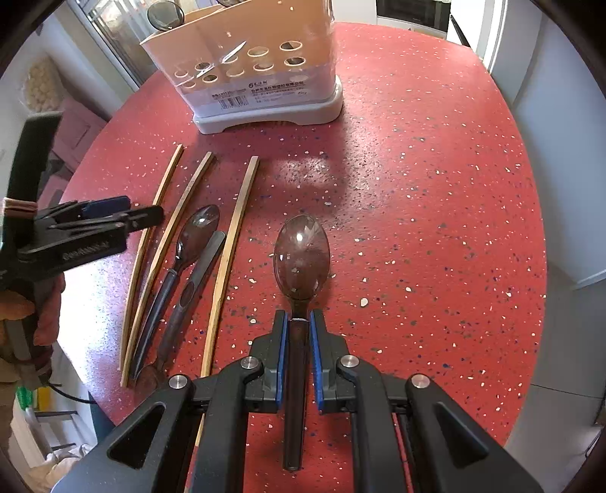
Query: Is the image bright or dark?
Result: Bright and well lit.
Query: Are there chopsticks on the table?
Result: Yes, there are.
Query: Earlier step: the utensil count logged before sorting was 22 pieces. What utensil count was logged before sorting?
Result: The logged count was 22 pieces.
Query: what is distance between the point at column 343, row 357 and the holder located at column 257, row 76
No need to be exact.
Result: approx. 0.20 metres
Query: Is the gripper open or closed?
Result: Partly open, around a handle.
